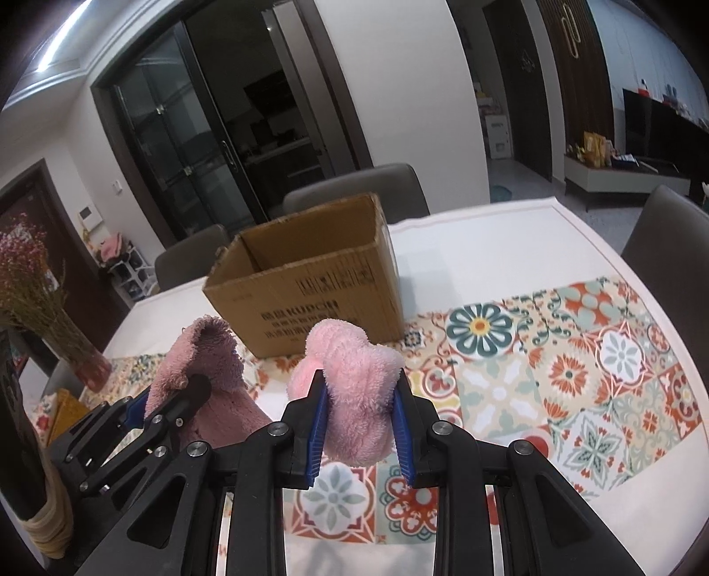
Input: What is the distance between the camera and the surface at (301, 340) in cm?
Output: 36.0 cm.
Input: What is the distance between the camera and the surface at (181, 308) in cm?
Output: 63.8 cm.
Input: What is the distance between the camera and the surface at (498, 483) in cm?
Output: 6.1 cm.
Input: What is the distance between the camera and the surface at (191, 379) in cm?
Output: 13.3 cm.
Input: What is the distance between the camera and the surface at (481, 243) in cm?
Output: 45.6 cm.
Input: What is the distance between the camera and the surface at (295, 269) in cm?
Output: 27.4 cm.
